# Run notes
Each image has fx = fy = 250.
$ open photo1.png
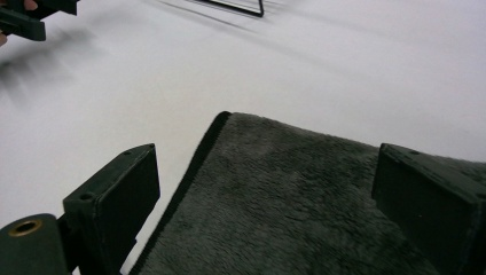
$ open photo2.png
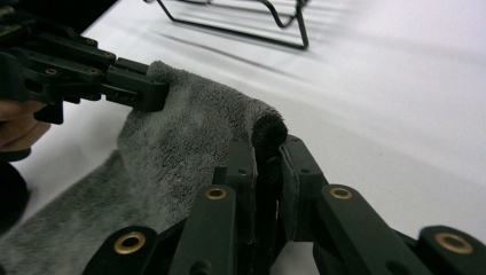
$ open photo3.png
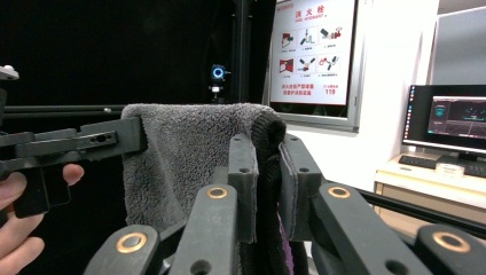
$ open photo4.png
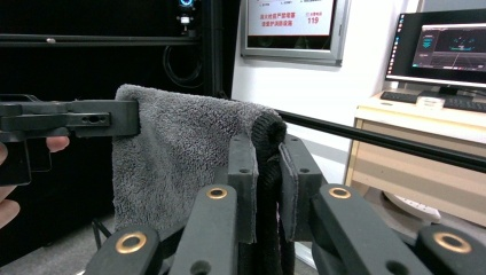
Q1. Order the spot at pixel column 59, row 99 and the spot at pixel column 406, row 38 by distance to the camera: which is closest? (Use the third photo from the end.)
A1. Of the two, the spot at pixel column 59, row 99 and the spot at pixel column 406, row 38, the one nearest the camera is the spot at pixel column 59, row 99.

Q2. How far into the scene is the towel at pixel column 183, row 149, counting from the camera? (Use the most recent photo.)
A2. The depth of the towel at pixel column 183, row 149 is 15.1 centimeters.

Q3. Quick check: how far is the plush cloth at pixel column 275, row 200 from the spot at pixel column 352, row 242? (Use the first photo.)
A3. The vector from the plush cloth at pixel column 275, row 200 to the spot at pixel column 352, row 242 has a length of 4.0 centimeters.

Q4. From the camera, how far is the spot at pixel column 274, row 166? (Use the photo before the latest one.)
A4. Seen from the camera, the spot at pixel column 274, row 166 lies at a depth of 9.9 centimeters.

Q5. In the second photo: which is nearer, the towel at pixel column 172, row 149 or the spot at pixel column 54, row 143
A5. Measured from the camera, the closer of the towel at pixel column 172, row 149 and the spot at pixel column 54, row 143 is the towel at pixel column 172, row 149.

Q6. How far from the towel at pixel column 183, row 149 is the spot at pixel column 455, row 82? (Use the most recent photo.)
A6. The spot at pixel column 455, row 82 and the towel at pixel column 183, row 149 sit about 154.0 centimeters from each other.

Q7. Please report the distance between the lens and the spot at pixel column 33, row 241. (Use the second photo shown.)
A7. The distance from the camera to the spot at pixel column 33, row 241 is 18.5 centimeters.

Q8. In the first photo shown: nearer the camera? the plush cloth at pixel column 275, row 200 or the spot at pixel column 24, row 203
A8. When the plush cloth at pixel column 275, row 200 and the spot at pixel column 24, row 203 are compared by distance to the camera, the closer is the plush cloth at pixel column 275, row 200.

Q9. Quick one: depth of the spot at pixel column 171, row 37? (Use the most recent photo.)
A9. The distance from the camera to the spot at pixel column 171, row 37 is 118.6 centimeters.

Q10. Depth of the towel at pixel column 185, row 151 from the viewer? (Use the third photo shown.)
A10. The towel at pixel column 185, row 151 sits 15.2 centimeters from the camera.

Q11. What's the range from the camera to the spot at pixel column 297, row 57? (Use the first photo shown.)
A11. The z-distance from the camera to the spot at pixel column 297, row 57 is 23.2 centimeters.

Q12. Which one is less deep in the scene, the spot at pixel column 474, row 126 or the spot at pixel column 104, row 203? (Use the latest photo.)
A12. Between the spot at pixel column 474, row 126 and the spot at pixel column 104, row 203, the one that comes first in depth is the spot at pixel column 474, row 126.

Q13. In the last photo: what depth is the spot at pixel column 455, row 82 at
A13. The distance between the lens and the spot at pixel column 455, row 82 is 121.0 centimeters.

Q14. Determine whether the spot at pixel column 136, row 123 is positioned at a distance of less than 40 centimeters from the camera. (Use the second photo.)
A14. yes

